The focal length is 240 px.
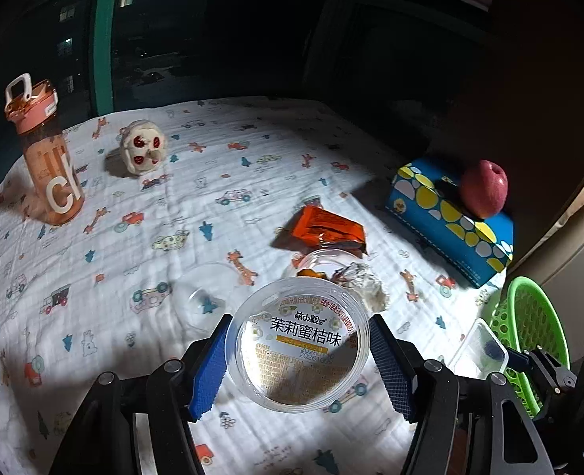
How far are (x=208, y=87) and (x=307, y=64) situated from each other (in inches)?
12.96

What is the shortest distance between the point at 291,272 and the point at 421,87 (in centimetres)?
57.6

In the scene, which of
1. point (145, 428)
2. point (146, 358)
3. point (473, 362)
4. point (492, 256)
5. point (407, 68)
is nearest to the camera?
point (145, 428)

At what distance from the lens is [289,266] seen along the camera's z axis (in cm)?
28.3

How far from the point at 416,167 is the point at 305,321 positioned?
35.0 cm

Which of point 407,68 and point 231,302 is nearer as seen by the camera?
point 231,302

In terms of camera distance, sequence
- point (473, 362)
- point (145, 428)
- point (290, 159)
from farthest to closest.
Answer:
point (290, 159), point (473, 362), point (145, 428)

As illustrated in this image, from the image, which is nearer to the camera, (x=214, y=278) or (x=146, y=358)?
(x=146, y=358)

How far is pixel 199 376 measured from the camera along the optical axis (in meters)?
0.068

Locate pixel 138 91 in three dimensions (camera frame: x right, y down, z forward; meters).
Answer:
(-0.353, -0.341, 0.405)

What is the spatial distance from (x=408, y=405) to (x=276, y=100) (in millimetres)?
729

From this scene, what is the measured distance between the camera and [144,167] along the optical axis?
0.330 metres

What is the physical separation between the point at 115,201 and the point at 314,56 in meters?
0.698

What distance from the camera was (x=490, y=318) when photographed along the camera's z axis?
0.866 feet

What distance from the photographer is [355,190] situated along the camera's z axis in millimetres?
414

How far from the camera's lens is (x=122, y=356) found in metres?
0.172

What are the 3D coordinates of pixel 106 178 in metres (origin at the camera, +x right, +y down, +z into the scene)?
(-0.322, -0.109, 0.326)

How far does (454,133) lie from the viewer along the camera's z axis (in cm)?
37.6

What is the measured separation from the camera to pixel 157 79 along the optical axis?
0.416 metres

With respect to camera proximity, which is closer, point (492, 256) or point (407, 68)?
point (492, 256)

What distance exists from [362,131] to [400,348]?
2.218ft

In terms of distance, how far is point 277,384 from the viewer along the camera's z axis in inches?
4.06

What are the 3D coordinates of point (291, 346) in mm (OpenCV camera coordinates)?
(0, 52, 109)
